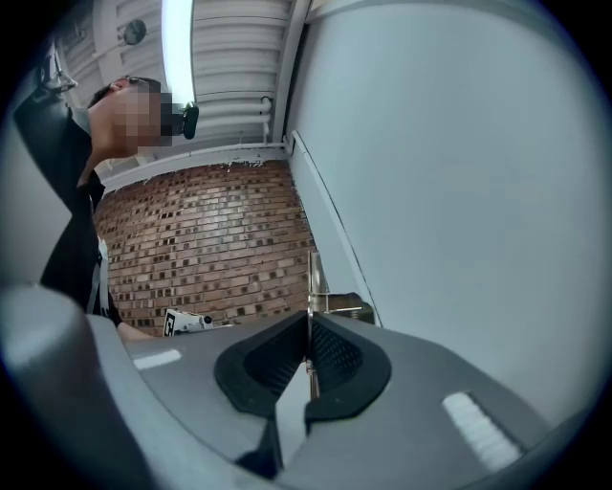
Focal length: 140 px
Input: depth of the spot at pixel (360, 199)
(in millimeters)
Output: 547 millimeters.
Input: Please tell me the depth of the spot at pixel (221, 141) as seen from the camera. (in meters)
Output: 1.356 meters.
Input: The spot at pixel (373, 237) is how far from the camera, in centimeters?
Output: 51.1 centimeters.
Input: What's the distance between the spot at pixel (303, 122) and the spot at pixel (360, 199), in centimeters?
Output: 85.3 centimeters.
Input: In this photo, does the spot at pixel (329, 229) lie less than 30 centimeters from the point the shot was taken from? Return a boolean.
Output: False
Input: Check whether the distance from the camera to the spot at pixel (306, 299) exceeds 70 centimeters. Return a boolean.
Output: True
